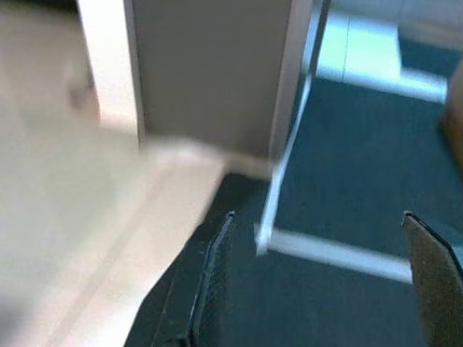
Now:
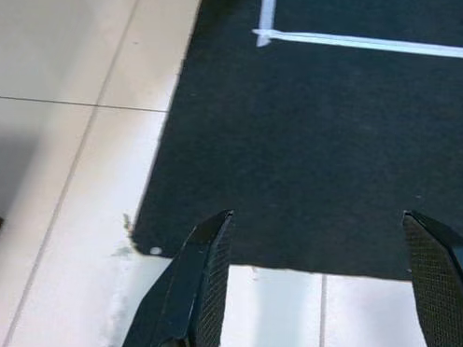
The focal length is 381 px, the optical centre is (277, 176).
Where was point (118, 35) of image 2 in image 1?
[130, 216]
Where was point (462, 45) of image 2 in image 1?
hidden
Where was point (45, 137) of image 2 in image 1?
[30, 312]
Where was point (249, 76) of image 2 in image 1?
[244, 275]
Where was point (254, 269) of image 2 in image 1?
out of view
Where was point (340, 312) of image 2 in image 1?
out of view
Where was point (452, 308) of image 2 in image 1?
on the gripper
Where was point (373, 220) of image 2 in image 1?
out of view
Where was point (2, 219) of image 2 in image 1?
out of view
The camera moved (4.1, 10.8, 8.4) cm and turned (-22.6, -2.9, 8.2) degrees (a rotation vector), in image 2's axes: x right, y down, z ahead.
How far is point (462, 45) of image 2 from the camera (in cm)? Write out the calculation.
Match in image 1: hidden, so can't triangulate
Estimated depth ≈ 97.1 cm
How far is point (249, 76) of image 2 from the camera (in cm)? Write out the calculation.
Match in image 1: (244, 275)
Lens distortion: small
With the camera's turn undone = (244, 275) rotated by (22.6, 2.9, -8.2) degrees = (267, 125)
Parallax in y = 125 − 76 = 49 px
Pixels from centre = 125 − 176 = -51 px
Depth = (focal length × move down − pixels from centre × move ahead) ÷ parallax = (381 × 10.8 − (-51) × 8.4) ÷ 49 = (4114.8 − (-428.4)) ÷ 49 = 4543.2 ÷ 49 = 92.7 cm
